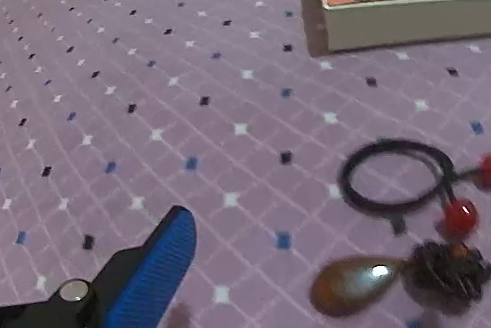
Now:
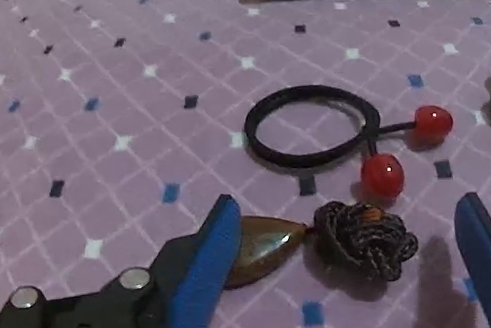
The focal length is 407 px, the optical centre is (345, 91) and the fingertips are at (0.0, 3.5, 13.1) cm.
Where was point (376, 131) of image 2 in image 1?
[452, 177]
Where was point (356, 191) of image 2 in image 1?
[439, 229]
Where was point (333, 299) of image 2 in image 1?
[430, 316]
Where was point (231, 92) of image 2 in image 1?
[321, 147]
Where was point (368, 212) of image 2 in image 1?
[456, 249]
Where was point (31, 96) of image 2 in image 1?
[126, 156]
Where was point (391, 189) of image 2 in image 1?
[468, 226]
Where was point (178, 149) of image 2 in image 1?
[284, 202]
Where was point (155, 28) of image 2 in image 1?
[236, 85]
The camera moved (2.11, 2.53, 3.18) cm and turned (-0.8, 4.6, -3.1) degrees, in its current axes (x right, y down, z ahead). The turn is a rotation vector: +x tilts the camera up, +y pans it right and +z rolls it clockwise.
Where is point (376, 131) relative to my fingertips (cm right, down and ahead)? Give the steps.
In image 1: (452, 177)
Lens distortion: too large to triangulate
Depth: about 15.9 cm
Right of the camera = (x - centre x) * depth / focal length = (376 - 345) * 15.9 / 407 = 1.2 cm
Down from the camera = (y - centre y) * depth / focal length = (131 - 91) * 15.9 / 407 = 1.6 cm
From the fingertips = (right, down, depth) - fingertips = (1.2, 1.6, 15.9) - (0.0, 3.5, 13.1) = (1.2, -1.9, 2.8) cm
Is that point where the fingertips would close? no
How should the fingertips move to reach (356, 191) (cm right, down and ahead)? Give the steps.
In image 1: (439, 229)
Lens distortion: too large to triangulate
Depth: about 14.5 cm
Right of the camera = (x - centre x) * depth / focal length = (356 - 345) * 14.5 / 407 = 0.4 cm
Down from the camera = (y - centre y) * depth / focal length = (191 - 91) * 14.5 / 407 = 3.6 cm
From the fingertips = (right, down, depth) - fingertips = (0.4, 3.6, 14.5) - (0.0, 3.5, 13.1) = (0.4, 0.1, 1.4) cm
Is that point where the fingertips would close? maybe
